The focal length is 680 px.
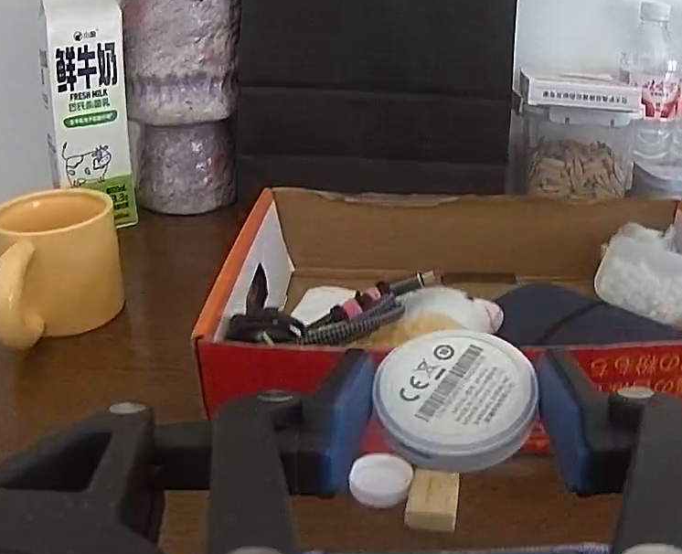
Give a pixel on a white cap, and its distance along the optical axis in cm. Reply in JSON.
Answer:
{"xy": [380, 479], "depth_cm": 30.9}

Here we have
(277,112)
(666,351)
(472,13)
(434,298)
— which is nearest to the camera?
(666,351)

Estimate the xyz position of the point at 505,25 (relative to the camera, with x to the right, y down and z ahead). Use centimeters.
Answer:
(14.2, -22.2, 56.2)

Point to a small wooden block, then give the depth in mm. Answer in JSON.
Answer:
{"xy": [432, 502], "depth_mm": 292}

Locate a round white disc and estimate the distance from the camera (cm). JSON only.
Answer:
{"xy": [455, 399], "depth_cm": 13.2}

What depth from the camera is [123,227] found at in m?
0.637

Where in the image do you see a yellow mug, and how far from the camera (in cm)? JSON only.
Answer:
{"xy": [56, 264], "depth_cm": 42.3}

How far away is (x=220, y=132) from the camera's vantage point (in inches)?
25.74

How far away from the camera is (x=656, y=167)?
626 mm

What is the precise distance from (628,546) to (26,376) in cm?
41.3

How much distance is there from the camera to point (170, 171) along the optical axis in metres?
0.656

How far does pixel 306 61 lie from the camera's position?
1.976 ft

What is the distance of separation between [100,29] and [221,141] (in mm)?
165

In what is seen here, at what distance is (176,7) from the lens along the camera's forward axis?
22.66 inches

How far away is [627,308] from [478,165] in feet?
0.884

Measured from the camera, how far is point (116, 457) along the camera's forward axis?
0.086 meters

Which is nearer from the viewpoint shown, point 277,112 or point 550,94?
point 550,94

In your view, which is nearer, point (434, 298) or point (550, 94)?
point (434, 298)

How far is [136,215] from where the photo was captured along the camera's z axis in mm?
642

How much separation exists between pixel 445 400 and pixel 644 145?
61.9 cm

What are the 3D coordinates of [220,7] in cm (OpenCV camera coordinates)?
(-11.7, -24.3, 59.1)
